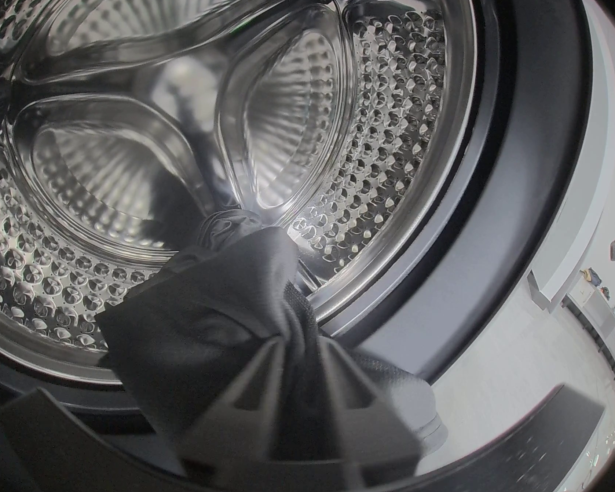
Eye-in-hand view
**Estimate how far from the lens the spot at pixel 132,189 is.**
~18.4 cm

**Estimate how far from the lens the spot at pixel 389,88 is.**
~20.3 cm

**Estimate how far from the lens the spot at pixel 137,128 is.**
~14.6 cm

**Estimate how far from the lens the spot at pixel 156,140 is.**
~16.8 cm

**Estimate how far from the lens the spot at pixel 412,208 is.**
~12.8 cm

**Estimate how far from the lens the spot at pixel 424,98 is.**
~17.2 cm

